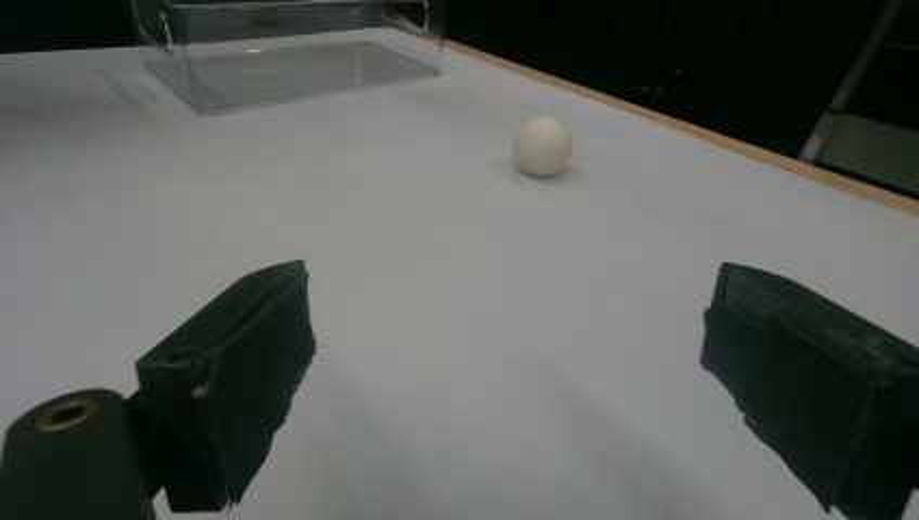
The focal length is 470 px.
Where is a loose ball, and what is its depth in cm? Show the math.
Position in the image: (545, 144)
Edge pixels: (542, 115), (542, 178)
Size in the image = 178 - 115 = 63 px
Actual size: about 4.1 cm
Distance from the camera = focal length * actual size / size in the image = 470 * 4.1 / 63 = 30.6 cm
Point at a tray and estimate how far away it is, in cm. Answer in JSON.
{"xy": [293, 55], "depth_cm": 38.7}
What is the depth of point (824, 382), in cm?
6.6
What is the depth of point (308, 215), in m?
0.265
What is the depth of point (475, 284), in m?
0.227
